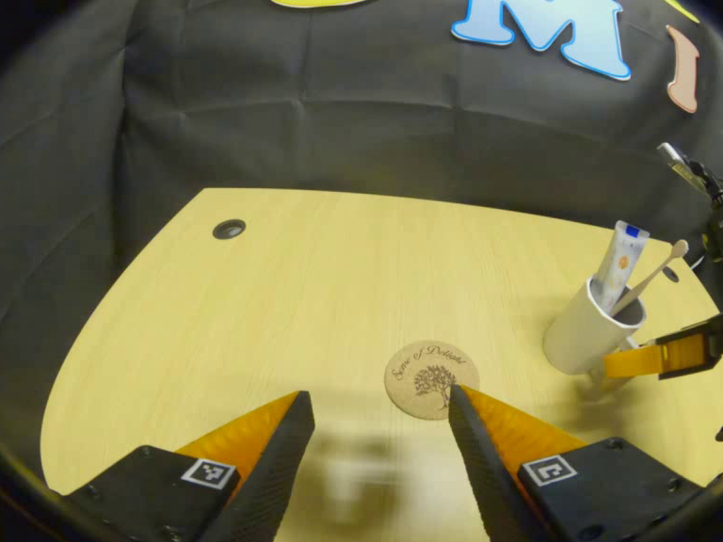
Operator: Estimate depth: the surface at (363,301). Answer in inches. Round it.
Robot: Around 14 inches.
Operator: What's the 3D distance the surface at (540,59) to the surface at (429,109), in inches? Round it.
Robot: It comes to 11 inches.
Operator: does the camera sit more than 20 inches from the desktop seen at (306,301)
Robot: no
Operator: What's the depth of the surface at (429,109) in this frame, in inches? Round it.
Robot: Maybe 19 inches.
Operator: Report the depth value at the surface at (294,110). Answer in inches. Round it.
Robot: The depth is 20 inches.
Operator: How far is the surface at (363,301) away from the desktop seen at (306,301), in inches? Round it.
Robot: Roughly 3 inches.
Operator: Please report how much more distance separates the camera from the surface at (304,116) than from the surface at (175,226). Answer in inches. Round it.
Robot: The gap is 3 inches.
Operator: What distance is the surface at (232,308) from the camera at, in inches? Round it.
Robot: Roughly 13 inches.
